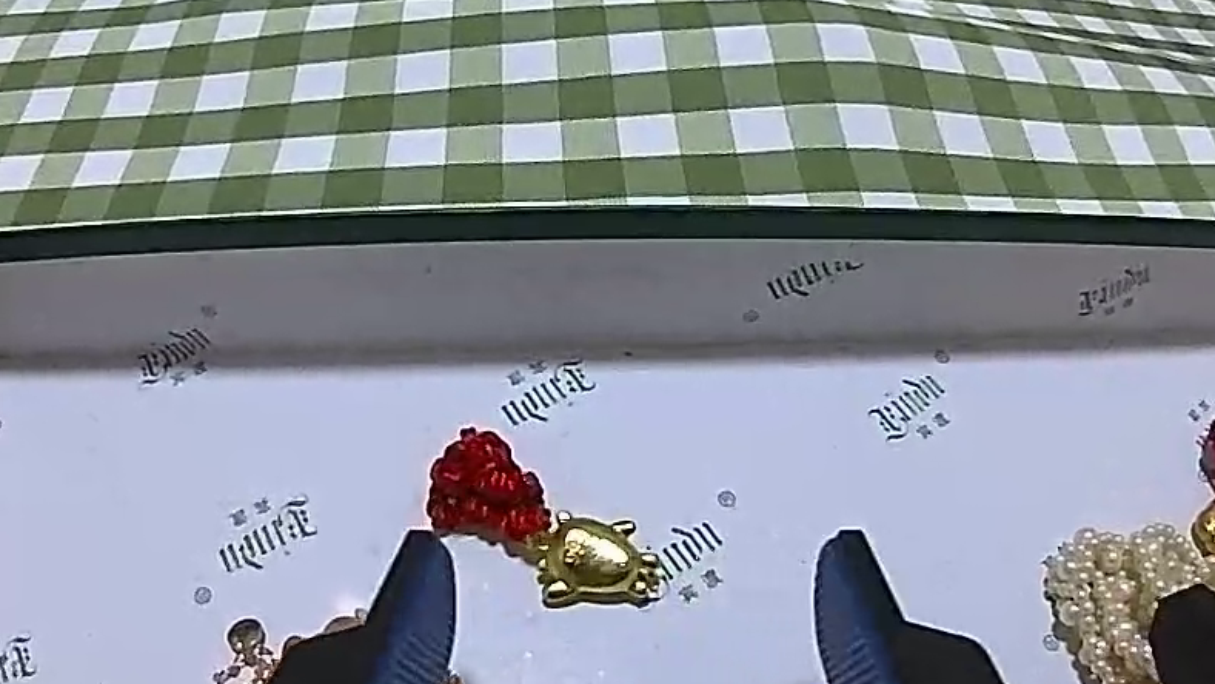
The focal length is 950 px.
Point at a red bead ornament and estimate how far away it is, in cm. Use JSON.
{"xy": [479, 492], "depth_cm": 15.1}
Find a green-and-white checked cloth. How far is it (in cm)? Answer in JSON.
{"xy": [179, 108], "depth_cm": 23.0}
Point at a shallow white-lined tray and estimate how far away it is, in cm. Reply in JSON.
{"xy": [111, 456], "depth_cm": 15.9}
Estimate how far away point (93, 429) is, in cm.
16.2
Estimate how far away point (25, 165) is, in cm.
21.3
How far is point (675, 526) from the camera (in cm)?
16.1
